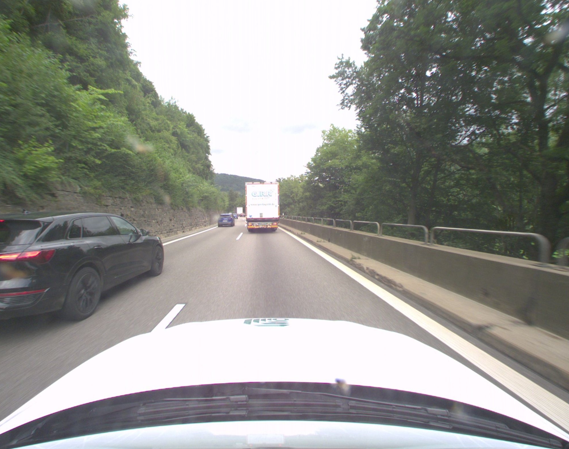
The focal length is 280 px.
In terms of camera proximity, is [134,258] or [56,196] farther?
[56,196]

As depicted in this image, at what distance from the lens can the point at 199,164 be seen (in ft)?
246

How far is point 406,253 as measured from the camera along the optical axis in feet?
22.0

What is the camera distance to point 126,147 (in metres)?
12.3

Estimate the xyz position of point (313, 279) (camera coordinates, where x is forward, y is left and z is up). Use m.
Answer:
(6.43, -0.62, -1.24)

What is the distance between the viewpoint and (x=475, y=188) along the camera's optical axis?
801 inches

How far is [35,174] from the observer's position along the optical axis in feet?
23.5

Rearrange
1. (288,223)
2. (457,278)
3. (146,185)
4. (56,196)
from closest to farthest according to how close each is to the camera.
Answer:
(457,278) < (56,196) < (146,185) < (288,223)

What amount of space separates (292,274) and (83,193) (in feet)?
27.5

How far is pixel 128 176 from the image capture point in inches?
544

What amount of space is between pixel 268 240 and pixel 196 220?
560 inches

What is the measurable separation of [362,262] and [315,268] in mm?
1285

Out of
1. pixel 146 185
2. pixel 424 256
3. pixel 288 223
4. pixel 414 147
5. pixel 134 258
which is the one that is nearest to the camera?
pixel 134 258

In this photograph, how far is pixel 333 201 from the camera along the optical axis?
30805 millimetres

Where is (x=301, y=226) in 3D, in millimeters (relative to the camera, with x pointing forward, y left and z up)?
(22509, -1229, -156)

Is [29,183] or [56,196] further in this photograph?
[56,196]

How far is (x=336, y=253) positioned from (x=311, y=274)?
3195mm

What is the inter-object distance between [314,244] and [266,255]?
3.66m

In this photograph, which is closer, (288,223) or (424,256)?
(424,256)

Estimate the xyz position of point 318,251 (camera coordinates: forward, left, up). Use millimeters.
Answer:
(11277, -1299, -1055)

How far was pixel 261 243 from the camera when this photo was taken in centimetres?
1433

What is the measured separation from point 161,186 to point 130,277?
46.8 ft

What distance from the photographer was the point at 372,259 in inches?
341
